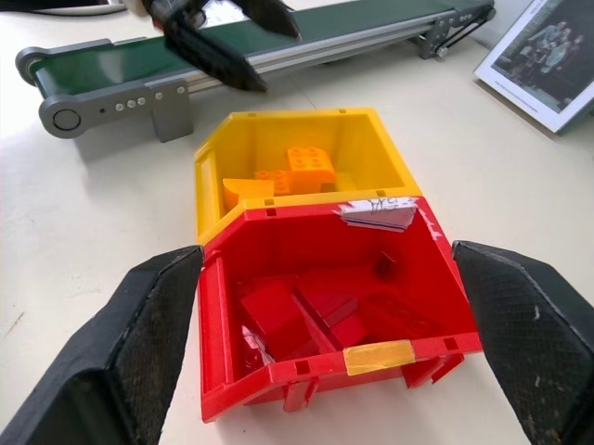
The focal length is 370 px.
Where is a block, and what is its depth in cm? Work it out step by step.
Location: (238, 189)
Opposite edges: (225, 194), (273, 194)
Apparent size = 273 - 225 = 48 px
True size ≈ 4.4 cm
Depth = focal length × true size / apparent size = 370 × 4.4 / 48 = 33.9 cm
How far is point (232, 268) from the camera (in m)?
0.282
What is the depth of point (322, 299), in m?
0.287
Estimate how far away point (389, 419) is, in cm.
25.3
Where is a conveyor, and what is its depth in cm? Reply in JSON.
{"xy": [85, 97], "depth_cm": 34.0}
